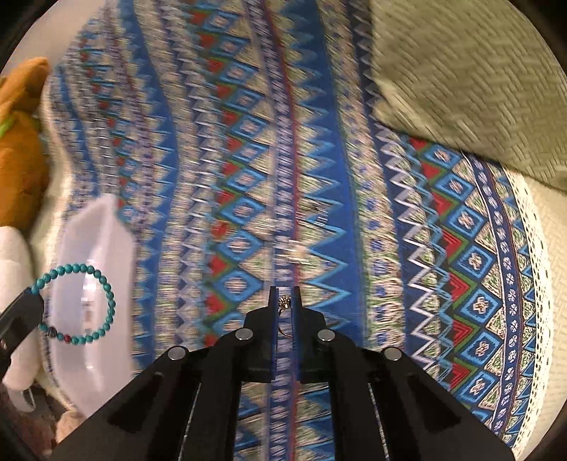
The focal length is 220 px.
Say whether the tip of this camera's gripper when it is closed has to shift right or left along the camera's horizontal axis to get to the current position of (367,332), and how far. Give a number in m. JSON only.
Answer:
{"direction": "right", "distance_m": 0.062}

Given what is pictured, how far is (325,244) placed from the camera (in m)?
0.175

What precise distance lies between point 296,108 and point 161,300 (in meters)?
0.265

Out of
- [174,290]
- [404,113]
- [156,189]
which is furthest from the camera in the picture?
[156,189]

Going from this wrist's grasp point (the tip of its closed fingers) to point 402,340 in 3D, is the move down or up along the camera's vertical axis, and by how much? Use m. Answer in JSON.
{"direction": "down", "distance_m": 0.040}

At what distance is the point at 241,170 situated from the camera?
0.229 meters

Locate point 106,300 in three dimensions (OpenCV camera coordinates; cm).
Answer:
(-18.3, 6.7, 16.5)

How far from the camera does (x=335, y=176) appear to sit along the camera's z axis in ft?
0.635

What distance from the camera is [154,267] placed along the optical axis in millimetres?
225

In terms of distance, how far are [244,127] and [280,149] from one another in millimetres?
60

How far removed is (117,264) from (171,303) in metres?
0.085

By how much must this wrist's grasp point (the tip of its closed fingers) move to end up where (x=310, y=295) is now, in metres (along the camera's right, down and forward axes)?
(0.021, 0.010, 0.036)

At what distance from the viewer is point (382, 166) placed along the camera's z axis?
0.598 ft

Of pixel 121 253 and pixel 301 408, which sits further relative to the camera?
pixel 121 253

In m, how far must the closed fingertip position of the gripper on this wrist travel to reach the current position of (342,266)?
0.059

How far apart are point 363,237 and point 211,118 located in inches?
8.83

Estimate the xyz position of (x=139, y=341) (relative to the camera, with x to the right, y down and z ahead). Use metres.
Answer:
(-0.170, 0.126, 0.197)

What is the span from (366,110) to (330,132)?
55 millimetres

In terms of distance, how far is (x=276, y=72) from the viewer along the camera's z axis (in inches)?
7.74

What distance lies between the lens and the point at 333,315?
15.4cm

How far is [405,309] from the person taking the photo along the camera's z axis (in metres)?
0.138

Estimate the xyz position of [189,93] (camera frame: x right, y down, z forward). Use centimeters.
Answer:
(-11.6, -17.9, 21.4)

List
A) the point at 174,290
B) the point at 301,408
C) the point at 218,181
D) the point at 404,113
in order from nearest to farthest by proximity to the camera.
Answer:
the point at 301,408
the point at 404,113
the point at 174,290
the point at 218,181

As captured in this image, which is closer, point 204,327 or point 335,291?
point 335,291

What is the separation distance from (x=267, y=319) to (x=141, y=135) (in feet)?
1.055

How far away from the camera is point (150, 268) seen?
22.7cm

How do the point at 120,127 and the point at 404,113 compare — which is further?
the point at 120,127
